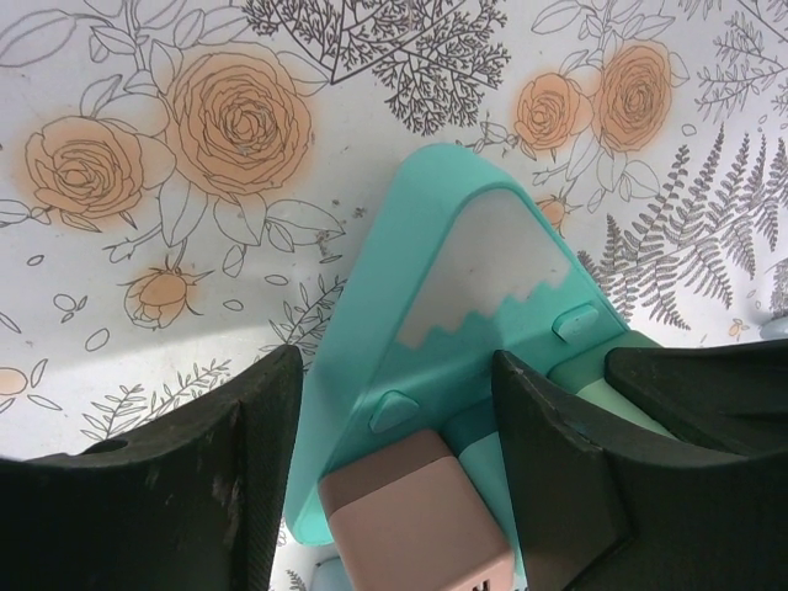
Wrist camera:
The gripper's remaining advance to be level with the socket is 10 millimetres.
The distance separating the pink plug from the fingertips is 46 millimetres.
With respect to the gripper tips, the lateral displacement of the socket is 3 millimetres to the right.
